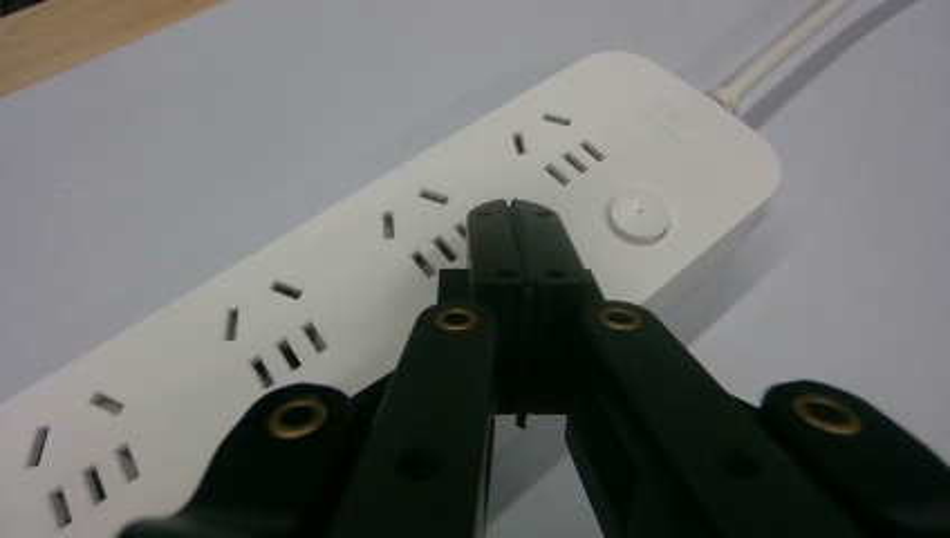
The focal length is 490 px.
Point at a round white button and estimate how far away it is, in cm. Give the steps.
Location: (637, 214)
Endpoints: (608, 217), (668, 217)
Size in the image = 668 - 608 = 60 px
Real size ≈ 1.5 cm
Distance = focal length · real size / size in the image = 490 · 1.5 / 60 = 12.2 cm
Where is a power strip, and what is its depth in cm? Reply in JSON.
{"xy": [612, 146], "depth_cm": 13.2}
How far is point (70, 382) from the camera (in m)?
0.103
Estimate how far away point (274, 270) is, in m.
0.114
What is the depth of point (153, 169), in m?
0.173
